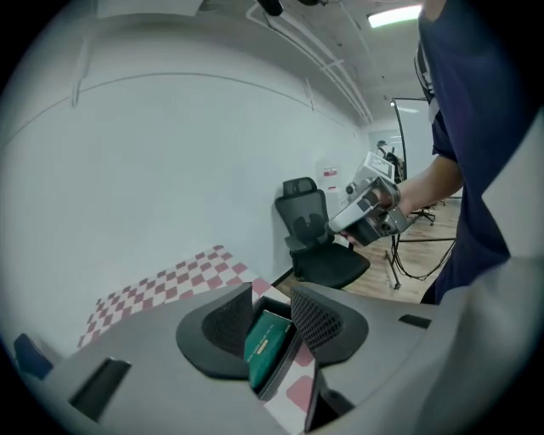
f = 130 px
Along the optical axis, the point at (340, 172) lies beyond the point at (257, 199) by 0.387 m.
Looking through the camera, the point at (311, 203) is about 1.182 m away.
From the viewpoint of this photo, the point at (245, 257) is 1.063 m away.
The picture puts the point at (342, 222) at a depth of 0.183 m.
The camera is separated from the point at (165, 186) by 0.637 m.
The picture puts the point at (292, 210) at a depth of 1.158 m.
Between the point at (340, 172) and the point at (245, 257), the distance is 1.515 m.
